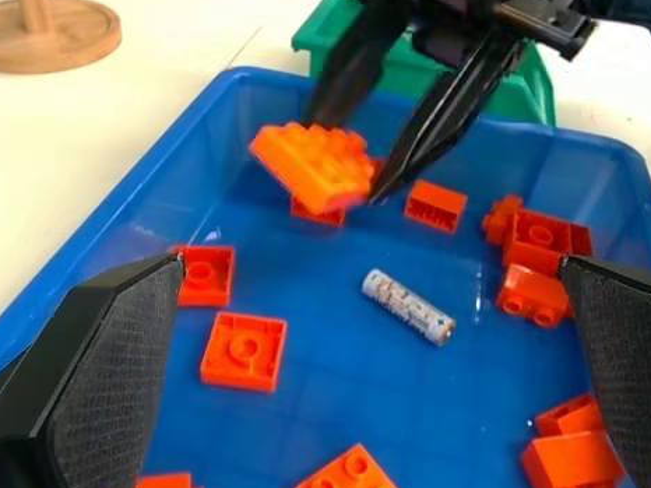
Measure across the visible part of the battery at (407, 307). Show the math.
Real size ≈ 4.8 cm
Opposite edges: (364, 278), (450, 336)
Size in pixels = √((450 − 364)² + (336 − 278)²) = 104 px
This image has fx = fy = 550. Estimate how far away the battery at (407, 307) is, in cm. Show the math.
Distance from the camera = focal length × real size / size in pixels = 550 × 4.8 / 104 = 25.4 cm
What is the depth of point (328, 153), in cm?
19.1
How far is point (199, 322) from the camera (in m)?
0.248
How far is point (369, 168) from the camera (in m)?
0.198
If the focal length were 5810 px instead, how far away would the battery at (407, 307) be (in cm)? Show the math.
Distance from the camera = focal length × real size / size in pixels = 5810 × 4.8 / 104 = 268.2 cm
